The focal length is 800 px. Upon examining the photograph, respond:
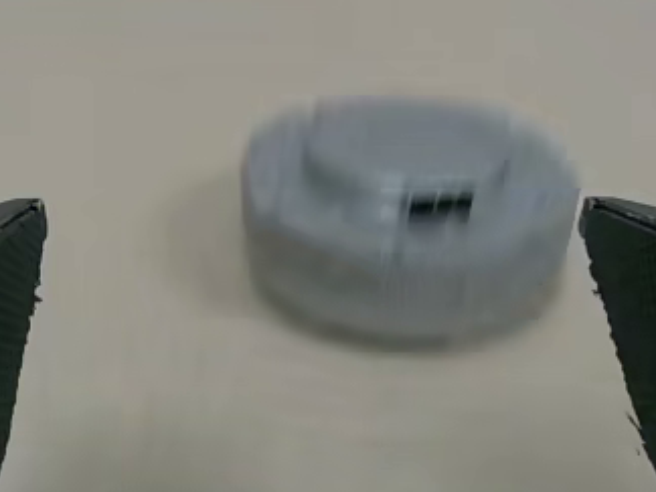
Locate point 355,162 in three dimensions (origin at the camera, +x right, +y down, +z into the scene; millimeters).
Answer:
(6, -21, 202)

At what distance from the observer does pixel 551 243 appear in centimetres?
20.0

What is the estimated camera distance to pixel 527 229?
0.627ft

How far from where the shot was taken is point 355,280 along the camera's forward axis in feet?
0.625

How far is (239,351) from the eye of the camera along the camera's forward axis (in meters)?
0.202

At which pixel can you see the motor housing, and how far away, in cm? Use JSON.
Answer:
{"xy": [403, 258], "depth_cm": 18.3}

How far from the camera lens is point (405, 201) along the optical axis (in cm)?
19.4

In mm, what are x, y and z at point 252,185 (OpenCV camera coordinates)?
(-20, -16, 206)

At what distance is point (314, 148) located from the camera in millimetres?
207

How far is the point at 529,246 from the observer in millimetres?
193

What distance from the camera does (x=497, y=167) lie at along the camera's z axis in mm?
202
